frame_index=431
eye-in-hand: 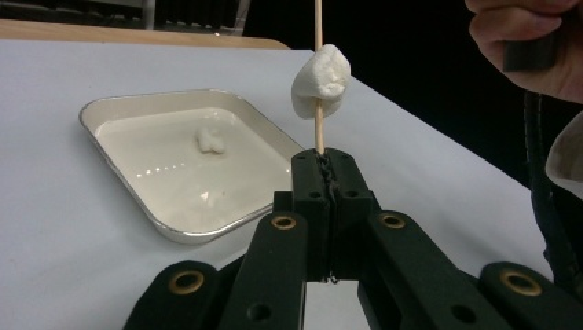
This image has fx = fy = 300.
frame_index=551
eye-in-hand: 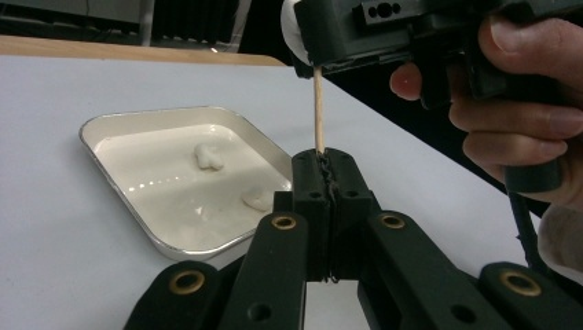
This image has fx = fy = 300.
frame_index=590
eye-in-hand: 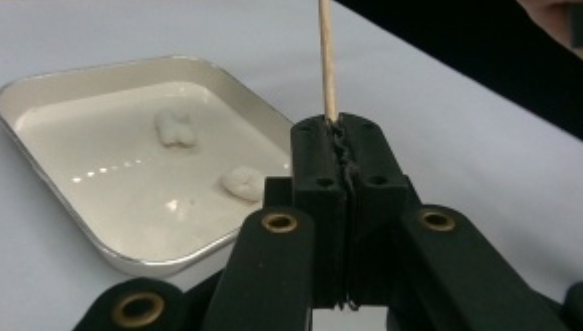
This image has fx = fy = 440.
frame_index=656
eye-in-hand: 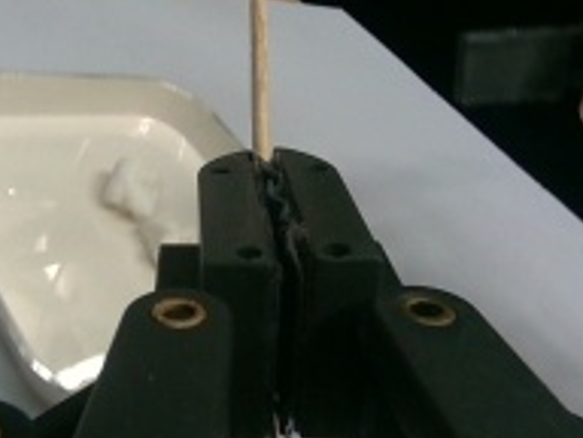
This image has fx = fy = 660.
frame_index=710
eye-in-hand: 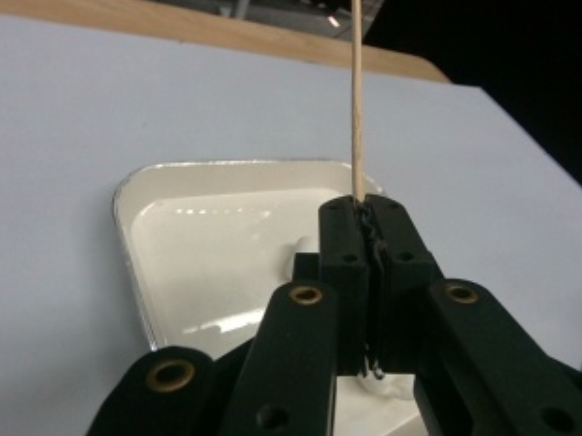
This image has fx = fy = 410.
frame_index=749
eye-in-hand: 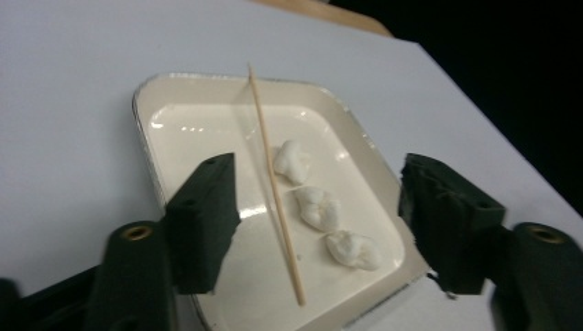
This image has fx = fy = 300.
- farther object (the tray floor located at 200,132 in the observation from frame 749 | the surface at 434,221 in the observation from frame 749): tray floor located at 200,132 in the observation from frame 749
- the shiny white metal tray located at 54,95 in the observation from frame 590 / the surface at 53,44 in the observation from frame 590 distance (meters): 0.078
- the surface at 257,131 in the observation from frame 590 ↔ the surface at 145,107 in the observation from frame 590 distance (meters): 0.076
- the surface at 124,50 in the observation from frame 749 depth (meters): 0.185
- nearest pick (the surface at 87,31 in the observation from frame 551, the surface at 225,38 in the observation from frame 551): surface at 87,31 in the observation from frame 551
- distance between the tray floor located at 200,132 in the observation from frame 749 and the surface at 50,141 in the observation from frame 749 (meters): 0.068
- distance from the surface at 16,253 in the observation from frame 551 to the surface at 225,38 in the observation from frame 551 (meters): 2.454
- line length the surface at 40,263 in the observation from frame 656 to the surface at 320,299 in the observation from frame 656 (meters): 0.162
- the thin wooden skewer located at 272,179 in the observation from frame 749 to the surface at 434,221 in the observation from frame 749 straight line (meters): 0.107
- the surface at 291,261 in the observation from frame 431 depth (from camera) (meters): 0.061
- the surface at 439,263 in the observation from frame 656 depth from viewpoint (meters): 0.375
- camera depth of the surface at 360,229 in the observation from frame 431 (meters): 0.079
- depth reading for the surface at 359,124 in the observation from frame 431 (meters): 0.418
